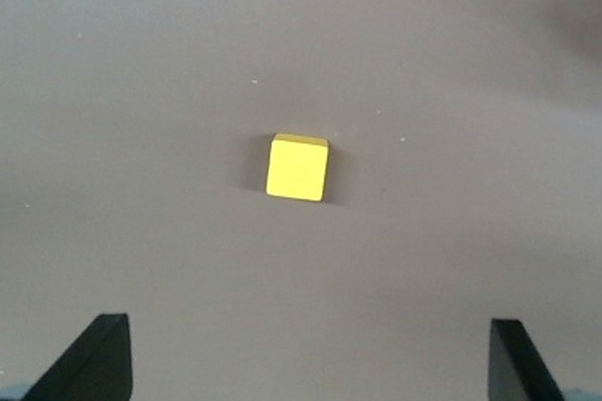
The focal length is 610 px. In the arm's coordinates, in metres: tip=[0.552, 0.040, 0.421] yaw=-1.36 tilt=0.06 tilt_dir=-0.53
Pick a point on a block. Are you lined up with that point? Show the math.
Block: pixel (297, 169)
Going straight down, the gripper lands at: (323, 148)
Gap right in the picture ~ -0.023 m
Gap up in the picture ~ -0.018 m
Picture right, in the arm's axes = (cos(yaw), sin(yaw)) = (cos(-1.36), sin(-1.36)) = (0.209, -0.978)
Picture up, in the arm's axes = (-sin(yaw), cos(yaw)) = (0.978, 0.209)
Move = gap right * picture right + gap up * picture up = -0.023 * (0.209, -0.978) + (-0.018) * (0.978, 0.209) = (-0.022, 0.019) m
Goal = tip + move = (0.552, 0.040) + (-0.022, 0.019) = (0.530, 0.059) m
Distance to move = sqrt((-0.022)**2 + 0.019**2) = 0.029 m
Lined up (within 0.02 m)? 0.029 >= 0.02, so no
